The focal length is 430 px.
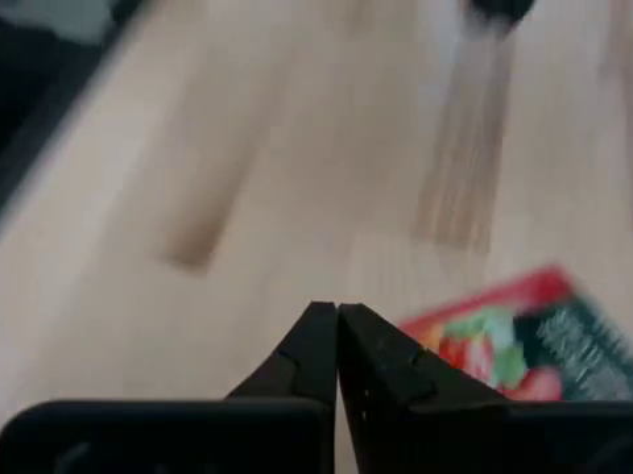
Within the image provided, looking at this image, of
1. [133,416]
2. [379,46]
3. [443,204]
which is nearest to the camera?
[133,416]

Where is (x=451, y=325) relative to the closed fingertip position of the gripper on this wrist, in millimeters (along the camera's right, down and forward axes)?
(36, 8, 26)

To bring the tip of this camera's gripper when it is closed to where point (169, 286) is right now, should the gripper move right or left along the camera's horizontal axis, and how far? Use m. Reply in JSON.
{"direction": "left", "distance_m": 0.057}

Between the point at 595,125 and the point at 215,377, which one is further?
the point at 595,125

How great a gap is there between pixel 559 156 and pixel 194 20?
7.07 inches

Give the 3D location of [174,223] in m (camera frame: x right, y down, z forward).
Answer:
(-0.054, -0.005, 0.160)

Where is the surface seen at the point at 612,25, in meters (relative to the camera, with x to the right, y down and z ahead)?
(0.128, -0.092, 0.193)

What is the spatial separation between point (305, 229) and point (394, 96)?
0.236 feet

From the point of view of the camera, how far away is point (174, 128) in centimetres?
18.2

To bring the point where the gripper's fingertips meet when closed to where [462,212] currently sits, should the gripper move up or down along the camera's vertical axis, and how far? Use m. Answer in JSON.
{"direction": "up", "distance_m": 0.028}

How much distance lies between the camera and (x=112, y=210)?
0.541 feet

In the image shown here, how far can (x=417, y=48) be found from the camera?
194mm

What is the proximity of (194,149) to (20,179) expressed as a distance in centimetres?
7.6

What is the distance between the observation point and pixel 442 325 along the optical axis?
0.443 ft

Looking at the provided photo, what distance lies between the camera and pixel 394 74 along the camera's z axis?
18.8 centimetres

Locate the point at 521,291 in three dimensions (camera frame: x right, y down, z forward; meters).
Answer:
(0.064, 0.017, 0.138)

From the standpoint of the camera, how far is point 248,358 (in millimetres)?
135

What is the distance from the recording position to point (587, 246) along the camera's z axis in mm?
146

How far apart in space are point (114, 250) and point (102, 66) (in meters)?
0.106

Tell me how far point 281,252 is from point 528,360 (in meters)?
0.083

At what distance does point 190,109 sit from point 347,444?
14.7cm

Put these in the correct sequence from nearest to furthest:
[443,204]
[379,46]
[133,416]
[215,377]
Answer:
[133,416] → [215,377] → [443,204] → [379,46]

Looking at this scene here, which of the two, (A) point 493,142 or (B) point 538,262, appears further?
(A) point 493,142

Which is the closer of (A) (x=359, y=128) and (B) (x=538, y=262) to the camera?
(B) (x=538, y=262)

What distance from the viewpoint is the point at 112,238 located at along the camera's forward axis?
159 millimetres

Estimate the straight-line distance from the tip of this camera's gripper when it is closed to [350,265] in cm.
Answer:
4.0

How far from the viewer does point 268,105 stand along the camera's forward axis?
0.184m
